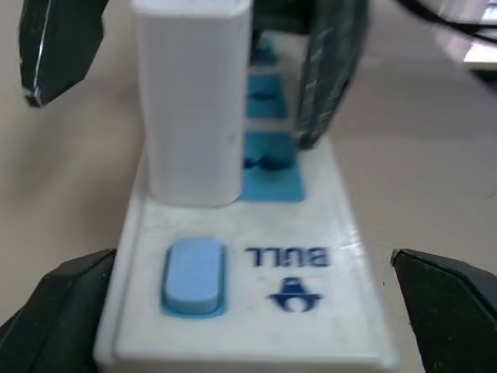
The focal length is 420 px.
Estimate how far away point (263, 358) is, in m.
0.08
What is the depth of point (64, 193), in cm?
15.5
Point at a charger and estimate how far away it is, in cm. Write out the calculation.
Pixel: (193, 96)
Edges: (140, 92), (245, 92)
Apparent size = 245 - 140 = 105 px
Real size: about 2.2 cm
Distance = focal length * real size / apparent size = 420 * 2.2 / 105 = 8.8 cm
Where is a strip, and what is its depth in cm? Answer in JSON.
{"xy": [242, 306], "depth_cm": 8.5}
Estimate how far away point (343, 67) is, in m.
0.10
